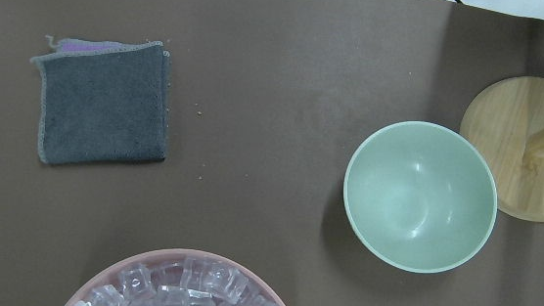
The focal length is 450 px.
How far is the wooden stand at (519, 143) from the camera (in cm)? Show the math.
Physical span ~ 14.6 cm
Edge pixels: (519, 77), (519, 217)
Span in pixels = 217 - 77 = 140 px
Distance from the camera = focal length * physical span / span in pixels = 450 * 14.6 / 140 = 46.9 cm
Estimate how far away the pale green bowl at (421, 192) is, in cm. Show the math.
Physical span ~ 13.4 cm
Edge pixels: (420, 121), (420, 272)
Span in pixels = 272 - 121 = 151 px
Distance from the camera = focal length * physical span / span in pixels = 450 * 13.4 / 151 = 39.9 cm
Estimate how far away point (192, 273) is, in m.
0.347
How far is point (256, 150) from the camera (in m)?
0.459
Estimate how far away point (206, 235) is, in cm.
44.1
